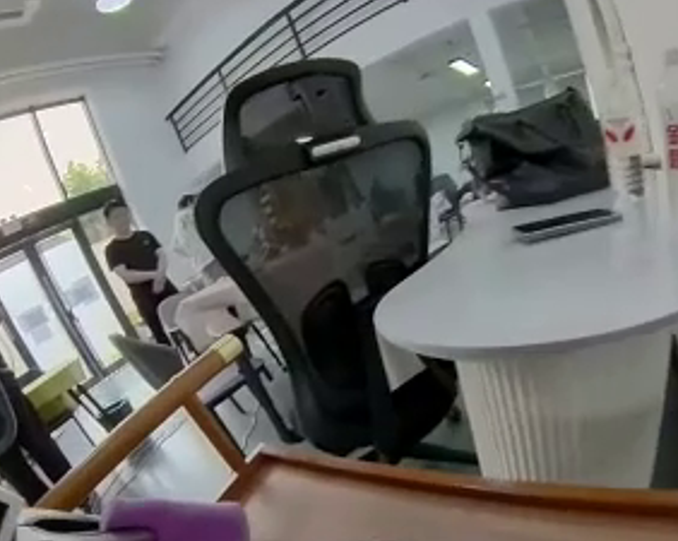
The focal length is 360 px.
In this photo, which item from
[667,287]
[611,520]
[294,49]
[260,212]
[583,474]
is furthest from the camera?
[294,49]

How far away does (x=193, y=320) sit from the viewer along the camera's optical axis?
1789 mm

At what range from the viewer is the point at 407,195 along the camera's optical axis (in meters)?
0.745

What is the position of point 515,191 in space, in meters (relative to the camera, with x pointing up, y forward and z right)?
(0.180, 0.727, 0.363)

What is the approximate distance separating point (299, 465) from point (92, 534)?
198 mm

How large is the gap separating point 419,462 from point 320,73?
3.399 ft

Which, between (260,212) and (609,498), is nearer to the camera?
(609,498)

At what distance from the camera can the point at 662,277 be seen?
24.7 centimetres

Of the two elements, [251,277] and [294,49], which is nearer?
[251,277]

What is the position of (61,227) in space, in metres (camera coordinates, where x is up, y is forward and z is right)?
(0.737, 4.406, -3.653)

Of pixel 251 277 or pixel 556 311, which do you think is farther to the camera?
pixel 251 277

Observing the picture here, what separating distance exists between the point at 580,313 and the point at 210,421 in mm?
363

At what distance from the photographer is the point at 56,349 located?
4.009 metres

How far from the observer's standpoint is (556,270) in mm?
349

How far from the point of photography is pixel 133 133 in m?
5.085

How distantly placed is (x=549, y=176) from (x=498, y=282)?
453 millimetres

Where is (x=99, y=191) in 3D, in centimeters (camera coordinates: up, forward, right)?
(123.7, 485.5, -333.4)

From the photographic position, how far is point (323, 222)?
0.673 meters

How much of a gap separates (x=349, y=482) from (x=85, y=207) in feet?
18.799

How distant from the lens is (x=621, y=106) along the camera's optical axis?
47.5cm

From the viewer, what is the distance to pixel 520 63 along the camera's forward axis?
3221 millimetres

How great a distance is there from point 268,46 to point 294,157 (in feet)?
15.159

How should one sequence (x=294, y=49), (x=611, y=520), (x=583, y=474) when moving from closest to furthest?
1. (x=611, y=520)
2. (x=583, y=474)
3. (x=294, y=49)
